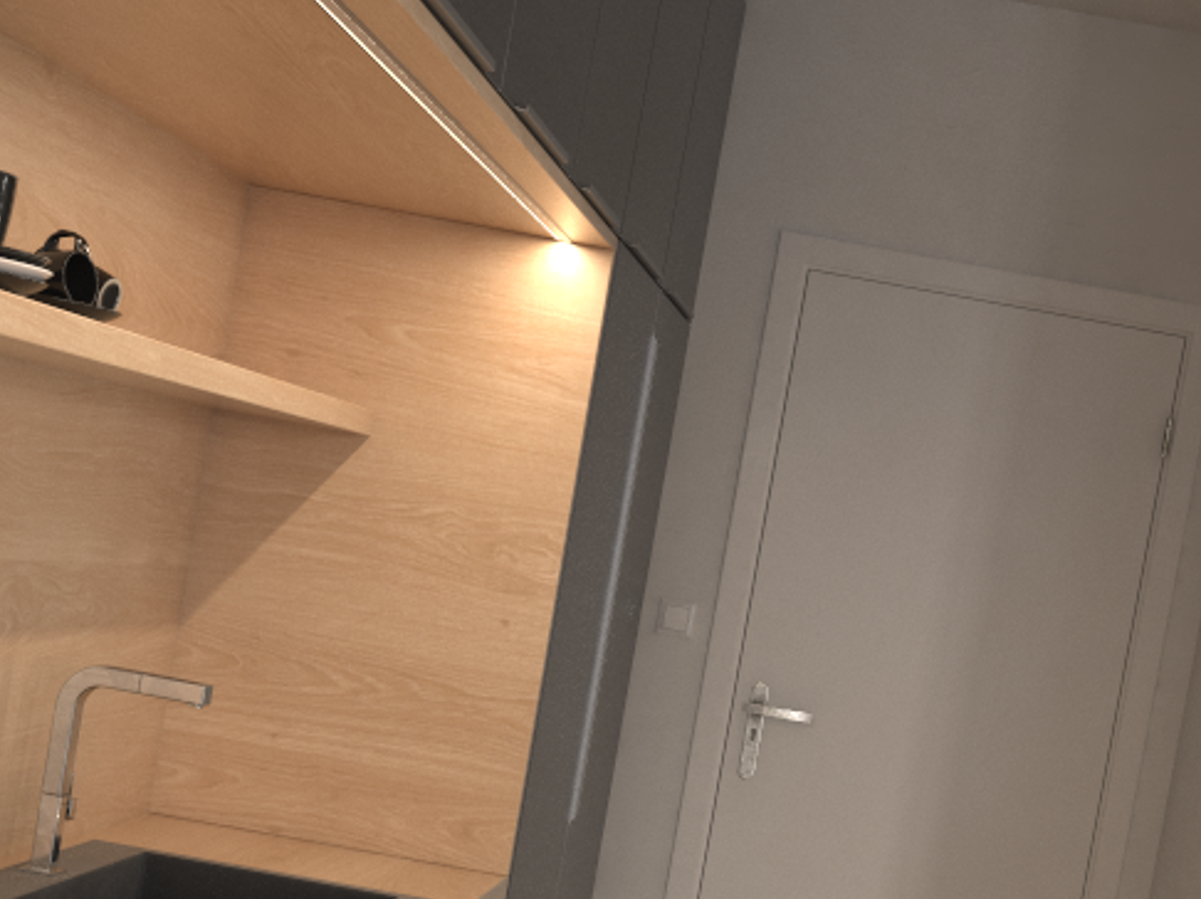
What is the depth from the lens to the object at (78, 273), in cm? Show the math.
Edge pixels: (78, 232), (78, 311)
True span parallel to the image plane ~ 9.1 cm
Span in pixels = 311 - 232 = 79 px
Focal length ~ 2190 px
Depth = focal length * true span / span in pixels = 2190 * 9.1 / 79 = 252.3 cm
